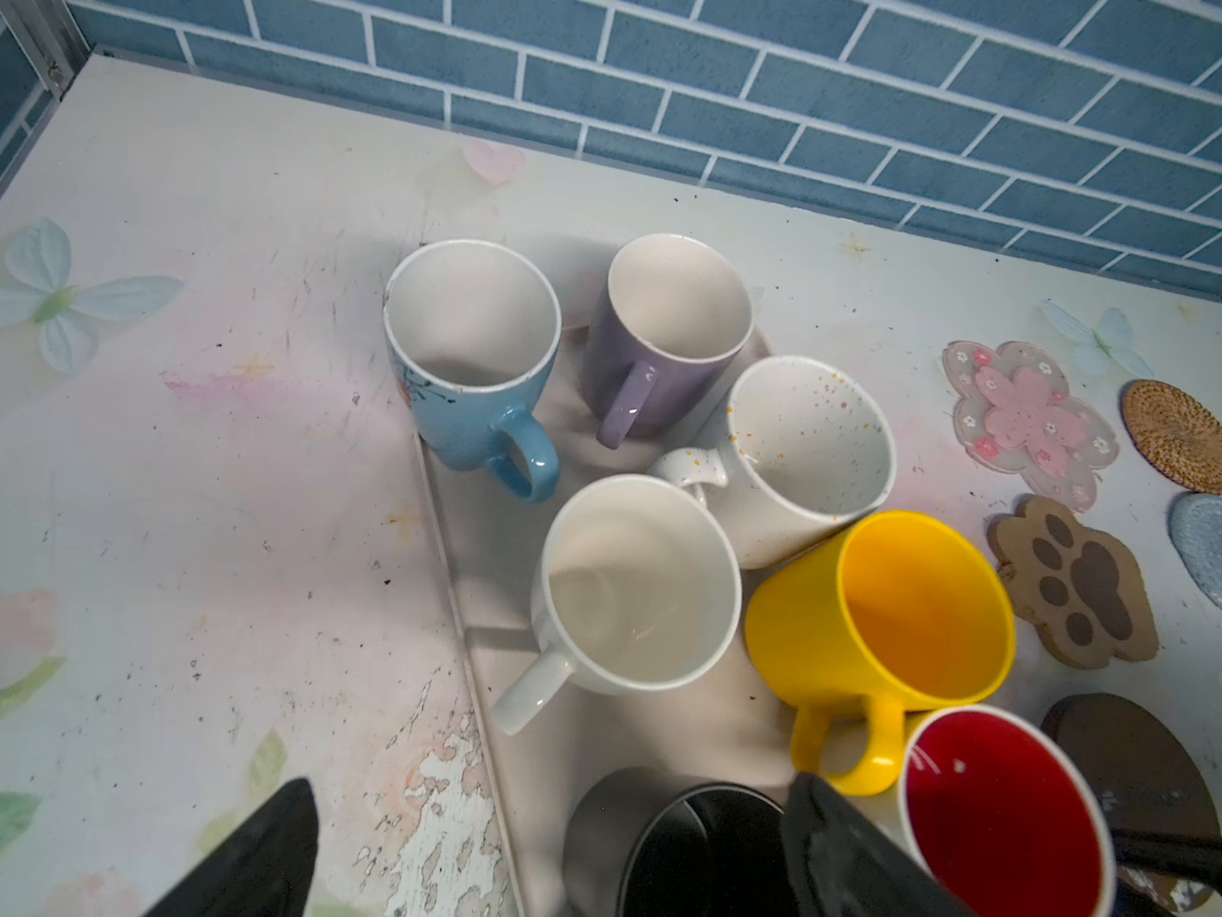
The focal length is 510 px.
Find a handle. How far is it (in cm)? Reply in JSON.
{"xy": [636, 387], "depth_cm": 27.7}
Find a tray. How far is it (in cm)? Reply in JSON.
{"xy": [712, 727], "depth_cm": 29.3}
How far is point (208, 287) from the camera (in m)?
0.345
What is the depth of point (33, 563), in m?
0.267
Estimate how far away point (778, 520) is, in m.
0.252
